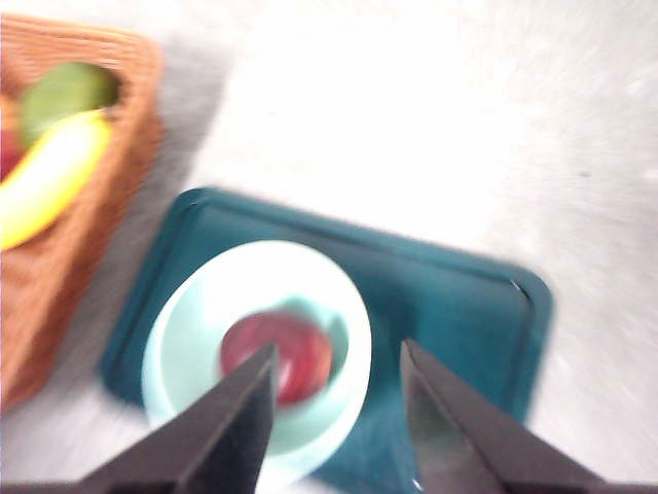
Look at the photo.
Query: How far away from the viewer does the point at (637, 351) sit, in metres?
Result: 0.262 metres
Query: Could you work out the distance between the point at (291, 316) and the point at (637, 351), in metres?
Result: 0.195 metres
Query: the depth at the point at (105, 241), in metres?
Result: 0.342 metres
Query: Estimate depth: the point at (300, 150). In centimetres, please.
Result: 34.3 centimetres
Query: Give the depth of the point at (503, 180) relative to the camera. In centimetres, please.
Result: 30.7 centimetres
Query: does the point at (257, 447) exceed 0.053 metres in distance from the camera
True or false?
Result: true
